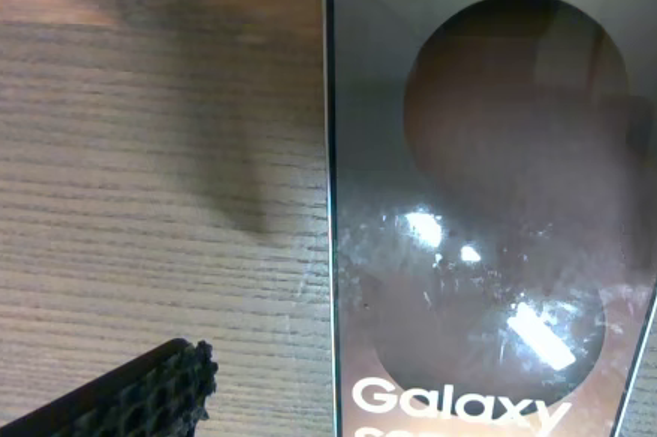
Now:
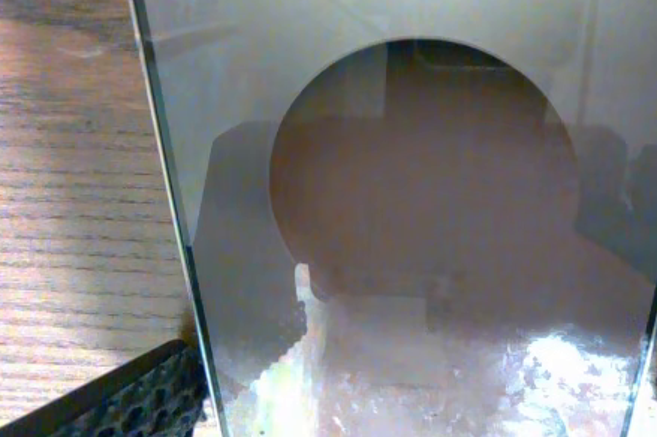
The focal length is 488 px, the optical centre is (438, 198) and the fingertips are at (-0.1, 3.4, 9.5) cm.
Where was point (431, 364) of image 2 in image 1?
[506, 249]
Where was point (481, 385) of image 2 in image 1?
[543, 268]
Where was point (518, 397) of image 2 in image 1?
[570, 281]
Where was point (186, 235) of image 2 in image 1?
[332, 126]
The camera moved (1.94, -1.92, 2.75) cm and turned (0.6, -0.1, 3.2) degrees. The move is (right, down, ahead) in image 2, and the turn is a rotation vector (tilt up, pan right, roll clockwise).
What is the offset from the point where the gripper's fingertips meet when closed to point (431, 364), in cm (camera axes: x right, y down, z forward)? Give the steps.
Match in image 1: (506, 249)
Lens distortion: small
With the camera's turn undone = (506, 249) rotated by (-0.6, 0.1, -3.2) degrees = (510, 250)
Shift in y = 250 - 364 = -114 px
Pixels from centre = 250 - 198 = 52 px
Depth = (focal length * move down - pixels from centre * move ahead) / shift = (488 * (-1.92) - 52 * 2.75) / (-114) = (-936.96 - 143) / (-114) = -1079.96 / (-114) = 9.5 cm
Right of the camera = (x - centre x) * depth / focal length = (431 - 438) * 9.5 / 488 = -0.1 cm
Down from the camera = (y - centre y) * depth / focal length = (364 - 198) * 9.5 / 488 = 3.2 cm
Offset = (right, down, depth) - fingertips = (-0.1, 3.2, 9.5) - (-0.1, 3.4, 9.5) = (0.0, -0.2, 0.0) cm
Would closing now pinch that exact spot? yes
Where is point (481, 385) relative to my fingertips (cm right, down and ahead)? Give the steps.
Match in image 1: (543, 268)
Lens distortion: small
With the camera's turn undone = (543, 268) rotated by (-0.6, 0.1, -3.2) degrees = (548, 267)
Shift in y = 267 - 385 = -118 px
Pixels from centre = 267 - 198 = 69 px
Depth = (focal length * move down - pixels from centre * move ahead) / shift = (488 * (-1.92) - 69 * 2.75) / (-118) = (-936.96 - 189.75) / (-118) = -1126.71 / (-118) = 9.5 cm
Right of the camera = (x - centre x) * depth / focal length = (481 - 438) * 9.5 / 488 = 0.8 cm
Down from the camera = (y - centre y) * depth / focal length = (385 - 198) * 9.5 / 488 = 3.6 cm
Offset = (right, down, depth) - fingertips = (0.8, 3.6, 9.5) - (-0.1, 3.4, 9.5) = (0.9, 0.2, 0.0) cm
Would closing now pinch that exact spot? yes
